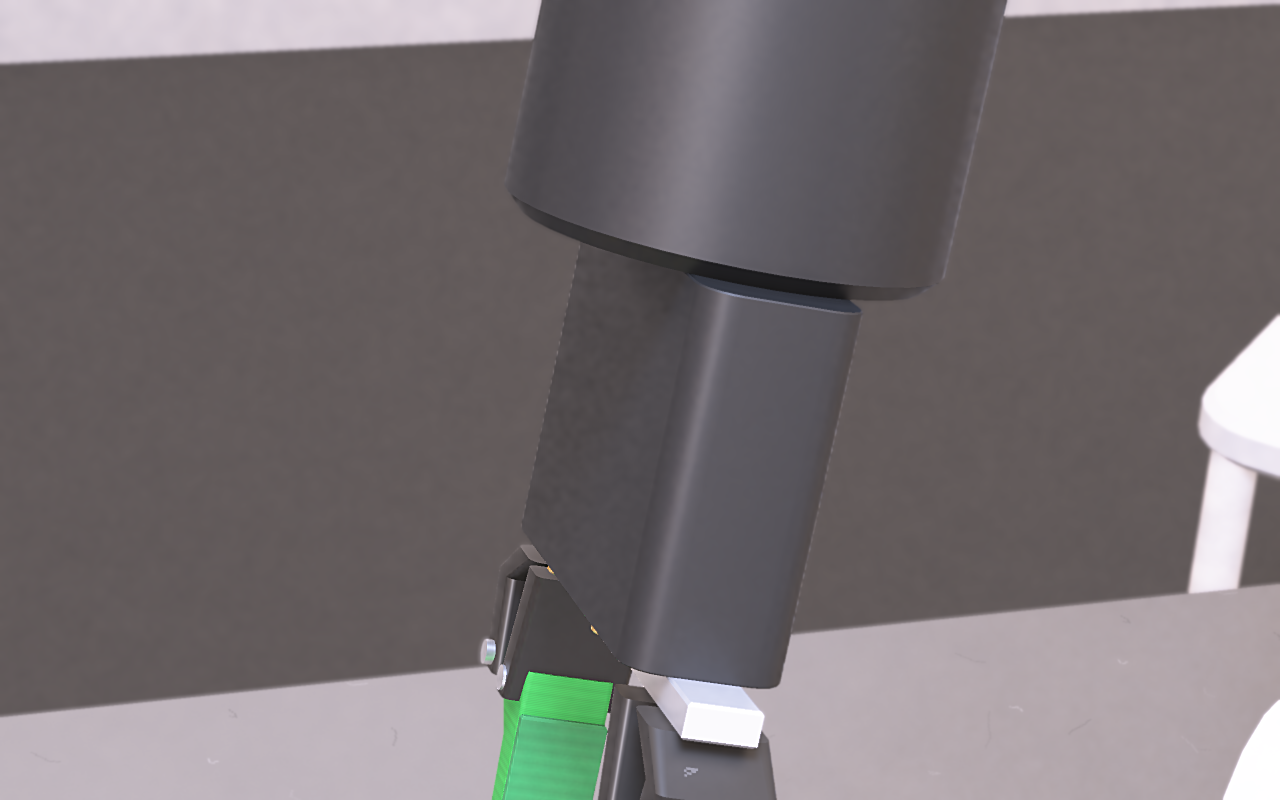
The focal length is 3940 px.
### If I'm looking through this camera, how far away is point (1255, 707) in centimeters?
Close to 134 cm.

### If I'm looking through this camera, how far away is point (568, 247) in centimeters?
Close to 345 cm.

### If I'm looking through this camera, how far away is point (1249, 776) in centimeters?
Close to 106 cm.

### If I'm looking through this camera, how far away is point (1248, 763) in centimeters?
Close to 106 cm.

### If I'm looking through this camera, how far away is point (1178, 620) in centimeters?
Close to 138 cm.

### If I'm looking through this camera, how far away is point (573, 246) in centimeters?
Close to 346 cm.

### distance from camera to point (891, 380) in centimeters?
Approximately 328 cm.

